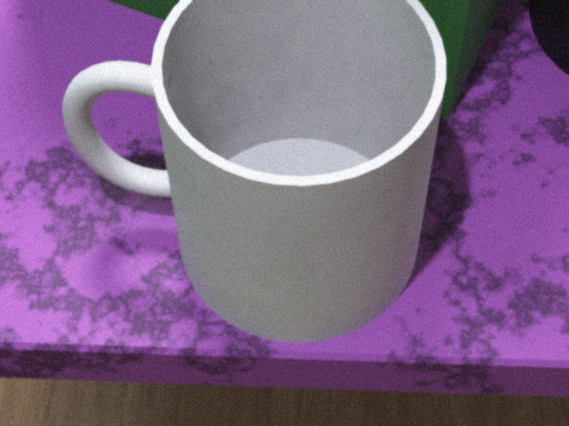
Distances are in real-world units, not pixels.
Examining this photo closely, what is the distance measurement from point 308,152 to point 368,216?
0.353ft

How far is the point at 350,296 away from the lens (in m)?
0.42

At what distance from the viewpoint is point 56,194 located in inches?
18.67

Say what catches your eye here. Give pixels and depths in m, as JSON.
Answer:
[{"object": "mug", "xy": [292, 122], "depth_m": 0.473}]

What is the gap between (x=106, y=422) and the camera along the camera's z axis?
3.932 ft

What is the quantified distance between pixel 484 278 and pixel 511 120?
0.07 m

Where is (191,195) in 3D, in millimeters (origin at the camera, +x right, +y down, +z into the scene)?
(-29, -5, 384)

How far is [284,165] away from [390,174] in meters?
0.12

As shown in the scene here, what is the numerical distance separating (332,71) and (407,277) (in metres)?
0.08

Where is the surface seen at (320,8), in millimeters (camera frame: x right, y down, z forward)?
(12, -70, 415)

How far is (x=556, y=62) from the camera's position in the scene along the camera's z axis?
1.653ft

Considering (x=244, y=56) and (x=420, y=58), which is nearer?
(x=420, y=58)

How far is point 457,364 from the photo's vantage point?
43.7 centimetres

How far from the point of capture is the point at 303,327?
42.9 centimetres

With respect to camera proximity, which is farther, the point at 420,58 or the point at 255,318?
the point at 255,318

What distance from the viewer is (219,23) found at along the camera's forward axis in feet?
1.34

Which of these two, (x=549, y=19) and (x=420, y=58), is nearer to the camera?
(x=420, y=58)

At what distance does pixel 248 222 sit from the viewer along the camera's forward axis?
37.4cm
